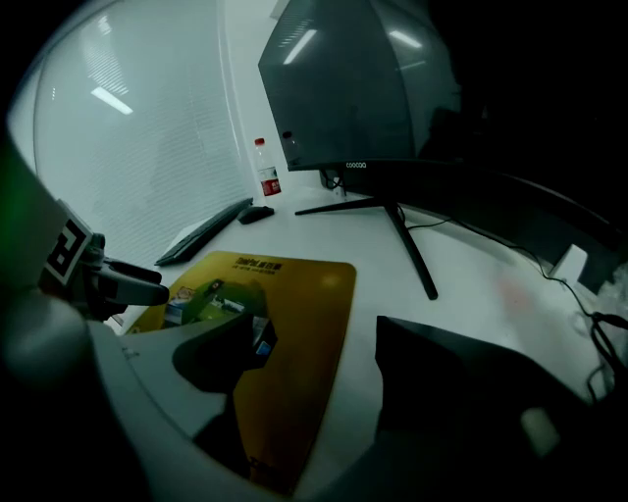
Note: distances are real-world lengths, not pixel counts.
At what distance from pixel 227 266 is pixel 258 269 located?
6.7 cm

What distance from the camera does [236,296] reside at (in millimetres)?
162

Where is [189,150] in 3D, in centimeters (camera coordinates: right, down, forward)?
(-52.0, -41.4, 44.9)

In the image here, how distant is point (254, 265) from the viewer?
0.693 ft

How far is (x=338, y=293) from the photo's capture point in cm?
14.4

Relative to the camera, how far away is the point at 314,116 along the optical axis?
21.6cm

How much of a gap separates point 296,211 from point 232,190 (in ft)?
1.418

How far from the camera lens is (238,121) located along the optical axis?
18.69 inches

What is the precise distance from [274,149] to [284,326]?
2.366 ft

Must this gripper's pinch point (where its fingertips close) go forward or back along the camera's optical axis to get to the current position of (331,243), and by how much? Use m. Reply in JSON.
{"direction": "forward", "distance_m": 0.118}

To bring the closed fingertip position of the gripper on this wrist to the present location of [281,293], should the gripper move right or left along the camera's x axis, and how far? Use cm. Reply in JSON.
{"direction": "left", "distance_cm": 2.8}

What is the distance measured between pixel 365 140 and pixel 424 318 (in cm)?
21.5

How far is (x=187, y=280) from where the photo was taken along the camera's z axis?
20.4 cm

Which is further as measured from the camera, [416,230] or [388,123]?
[416,230]

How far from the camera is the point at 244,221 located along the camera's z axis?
1.223 ft

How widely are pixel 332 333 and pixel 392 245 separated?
14.5 centimetres

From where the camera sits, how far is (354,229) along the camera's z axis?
0.248 metres

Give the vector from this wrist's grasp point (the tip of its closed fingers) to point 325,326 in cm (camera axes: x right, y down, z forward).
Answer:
(1.7, 1.3, 1.1)

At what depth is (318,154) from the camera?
0.271 metres

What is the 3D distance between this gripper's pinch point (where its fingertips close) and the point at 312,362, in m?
0.034

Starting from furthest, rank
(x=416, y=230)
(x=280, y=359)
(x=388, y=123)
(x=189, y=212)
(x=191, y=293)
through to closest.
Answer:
1. (x=189, y=212)
2. (x=416, y=230)
3. (x=191, y=293)
4. (x=388, y=123)
5. (x=280, y=359)

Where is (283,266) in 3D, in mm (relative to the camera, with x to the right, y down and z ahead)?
(-41, 24, 198)

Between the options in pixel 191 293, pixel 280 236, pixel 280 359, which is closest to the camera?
pixel 280 359

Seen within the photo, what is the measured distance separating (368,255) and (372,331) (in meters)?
0.102

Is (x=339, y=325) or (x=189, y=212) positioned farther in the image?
(x=189, y=212)

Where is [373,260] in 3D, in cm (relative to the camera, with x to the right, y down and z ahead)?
(7.5, 1.5, 17.7)

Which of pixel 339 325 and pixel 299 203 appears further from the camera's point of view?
pixel 299 203
